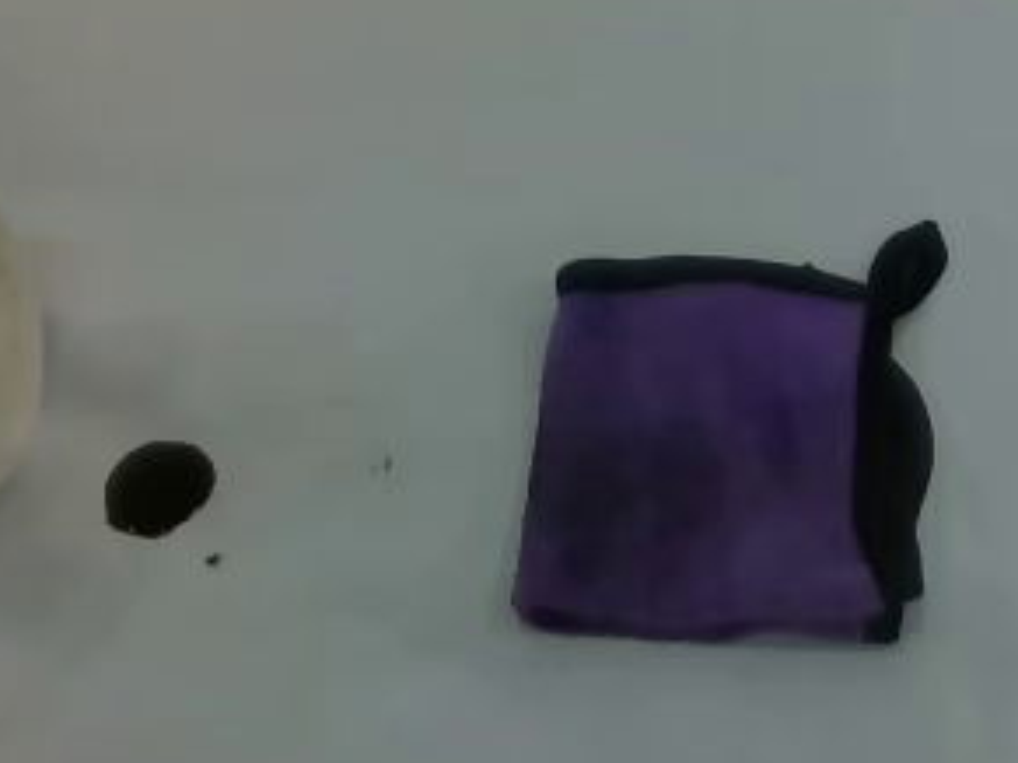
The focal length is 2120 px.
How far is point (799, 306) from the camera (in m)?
0.611
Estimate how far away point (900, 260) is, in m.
0.629
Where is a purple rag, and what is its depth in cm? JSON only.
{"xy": [732, 442], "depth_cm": 58.8}
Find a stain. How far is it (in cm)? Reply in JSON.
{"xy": [155, 491], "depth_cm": 61.0}
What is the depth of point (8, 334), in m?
0.632
